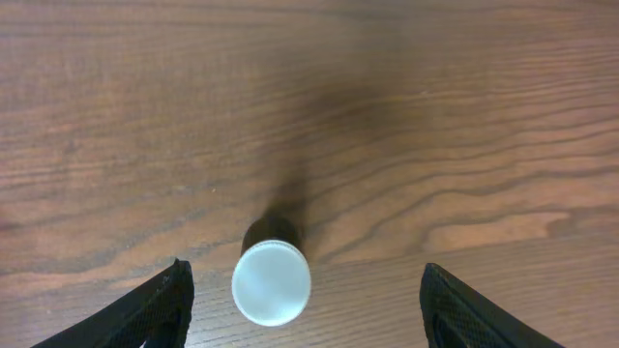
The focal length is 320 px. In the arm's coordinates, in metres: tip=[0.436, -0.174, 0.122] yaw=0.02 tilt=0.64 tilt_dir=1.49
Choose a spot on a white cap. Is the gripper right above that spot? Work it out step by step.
White cap: at (272, 278)
Where the gripper would land: (301, 278)
Error right in the image ≈ -0.011 m
Error up in the image ≈ -0.001 m
Image right, in the arm's axes = (cos(yaw), sin(yaw)) = (cos(0.02), sin(0.02)) = (1.000, 0.020)
Image up, in the arm's axes = (-sin(yaw), cos(yaw)) = (-0.020, 1.000)
Move = error right × image right + error up × image up = -0.011 × (1.000, 0.020) + (-0.001) × (-0.020, 1.000) = (-0.011, -0.001) m
Target = tip + move = (0.436, -0.174) + (-0.011, -0.001) = (0.425, -0.175) m
Length of the move = √((-0.011)² + (-0.001)²) = 0.011 m
Lined up (within 0.02 m)? 0.011 < 0.02, so yes
